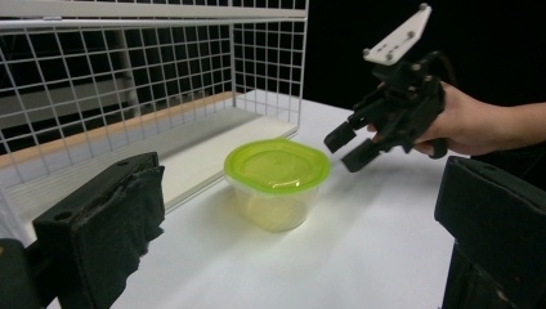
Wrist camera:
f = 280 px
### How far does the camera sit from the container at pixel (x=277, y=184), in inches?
About 10.2 in.

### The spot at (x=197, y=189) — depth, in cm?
About 33.4 cm.

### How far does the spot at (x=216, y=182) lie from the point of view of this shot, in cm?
About 35.8 cm.

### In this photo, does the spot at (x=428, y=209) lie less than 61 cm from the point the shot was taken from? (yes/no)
Yes.

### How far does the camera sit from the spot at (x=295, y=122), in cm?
About 54.3 cm.

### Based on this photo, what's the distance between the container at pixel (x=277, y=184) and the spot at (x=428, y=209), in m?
About 0.193 m.

